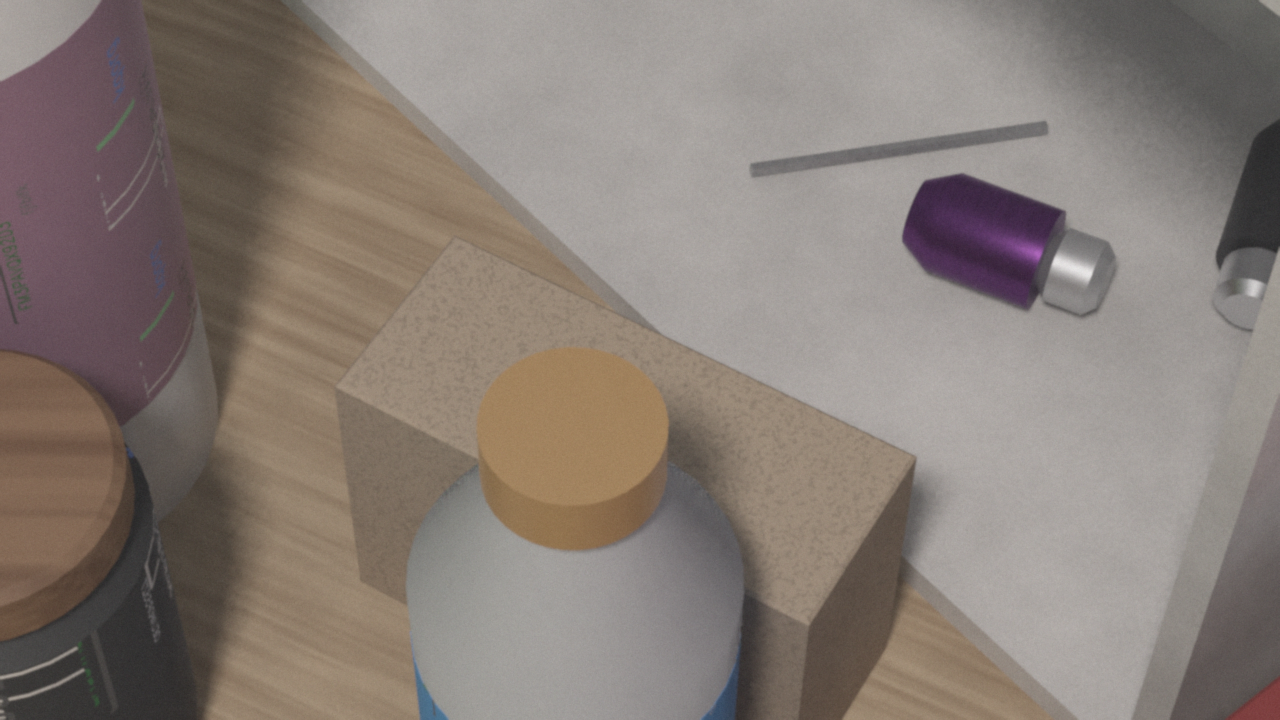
How far off is the bottle at column 575, row 561 from whoever took this picture?
Answer: Roughly 45.1 cm.
Compare the depth of the spot at column 295, row 27 and the spot at column 167, row 705. Which is farther?
Answer: The spot at column 295, row 27.
Between the bottle at column 575, row 561 and the plug at column 1005, row 245, what's the distance?
Answer: Roughly 20.0 cm.
